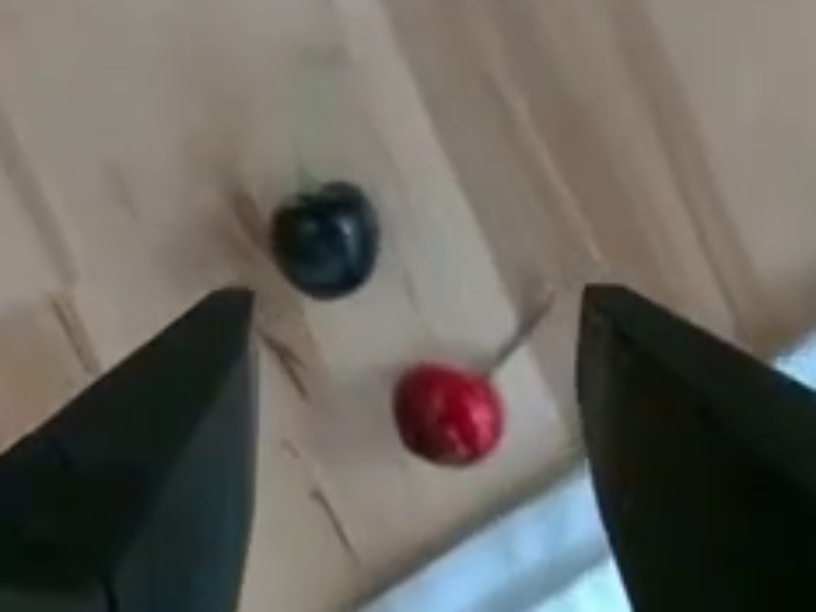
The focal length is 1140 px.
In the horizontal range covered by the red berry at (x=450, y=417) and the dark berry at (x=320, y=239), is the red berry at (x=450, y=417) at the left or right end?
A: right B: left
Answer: A
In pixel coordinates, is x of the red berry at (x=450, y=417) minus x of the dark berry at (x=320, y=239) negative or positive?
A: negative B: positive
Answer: B
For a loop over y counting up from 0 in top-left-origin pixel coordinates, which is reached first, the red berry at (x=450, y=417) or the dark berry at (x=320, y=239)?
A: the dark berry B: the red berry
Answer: A
